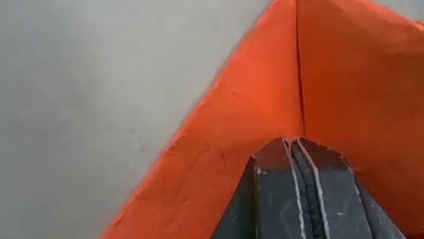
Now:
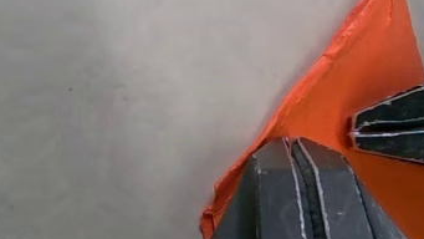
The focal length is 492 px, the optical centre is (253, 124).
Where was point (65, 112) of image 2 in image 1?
out of view
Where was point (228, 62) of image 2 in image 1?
[62, 121]
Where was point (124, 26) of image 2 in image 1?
out of view
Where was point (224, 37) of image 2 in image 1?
[58, 88]
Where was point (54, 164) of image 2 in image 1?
out of view
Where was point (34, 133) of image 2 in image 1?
out of view
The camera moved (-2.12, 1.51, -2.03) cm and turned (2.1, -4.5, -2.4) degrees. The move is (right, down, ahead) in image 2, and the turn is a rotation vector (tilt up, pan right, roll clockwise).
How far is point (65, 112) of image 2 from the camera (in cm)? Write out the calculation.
In image 1: out of view, so can't triangulate
Depth by eye ≈ 8.7 cm
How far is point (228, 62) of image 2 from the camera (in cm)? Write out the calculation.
In image 1: (62, 121)
Lens distortion: small
Corrected for the turn = (62, 121) rotated by (-2.1, 4.5, 2.4) degrees = (105, 132)
Parallax in x = 105 - 228 = -123 px
Pixels from centre = 105 - 253 = -148 px
Depth = (focal length × move right - pixels from centre × move ahead) / parallax = (492 × (-2.12) - (-148) × (-2.03)) / (-123) = (-1043.04 - 300.44) / (-123) = -1343.48 / (-123) = 10.9 cm
